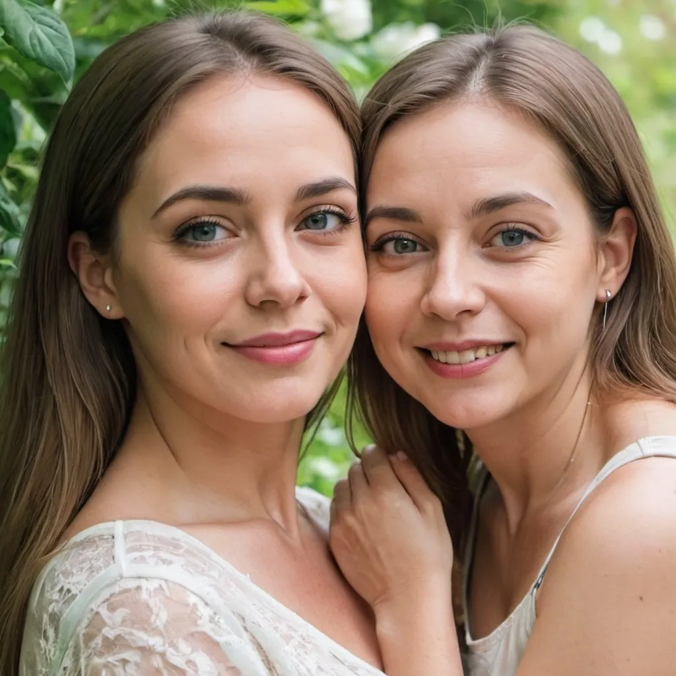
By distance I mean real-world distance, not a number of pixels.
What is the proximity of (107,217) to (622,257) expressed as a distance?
1.12m

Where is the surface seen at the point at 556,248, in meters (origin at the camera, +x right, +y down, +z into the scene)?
(0.46, -0.19, 2.14)

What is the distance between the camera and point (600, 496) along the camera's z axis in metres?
1.92

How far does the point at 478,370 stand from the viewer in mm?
2189

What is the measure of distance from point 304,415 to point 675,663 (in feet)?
3.18

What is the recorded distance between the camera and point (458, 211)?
2.10 m

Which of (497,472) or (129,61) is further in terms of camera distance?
(497,472)

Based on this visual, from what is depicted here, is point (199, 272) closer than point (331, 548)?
Yes

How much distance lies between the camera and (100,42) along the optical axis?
8.20 feet

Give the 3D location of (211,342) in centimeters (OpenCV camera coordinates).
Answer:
(-24, 1, 195)

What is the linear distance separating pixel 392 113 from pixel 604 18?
3.86 m

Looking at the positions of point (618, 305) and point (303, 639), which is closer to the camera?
point (303, 639)

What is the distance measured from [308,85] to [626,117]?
759mm

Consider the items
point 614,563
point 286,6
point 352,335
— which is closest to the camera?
point 614,563

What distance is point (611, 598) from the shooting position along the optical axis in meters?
1.79

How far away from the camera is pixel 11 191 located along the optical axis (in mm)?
2412

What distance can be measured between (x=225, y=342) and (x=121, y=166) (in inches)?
15.3

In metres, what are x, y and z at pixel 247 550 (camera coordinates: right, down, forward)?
(-0.18, 0.43, 2.06)

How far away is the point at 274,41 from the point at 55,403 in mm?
861

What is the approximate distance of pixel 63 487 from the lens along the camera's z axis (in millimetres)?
2021

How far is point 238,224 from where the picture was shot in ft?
6.39

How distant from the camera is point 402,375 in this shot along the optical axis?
7.57ft

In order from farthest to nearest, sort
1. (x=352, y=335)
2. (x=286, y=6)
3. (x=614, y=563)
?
(x=286, y=6) → (x=352, y=335) → (x=614, y=563)
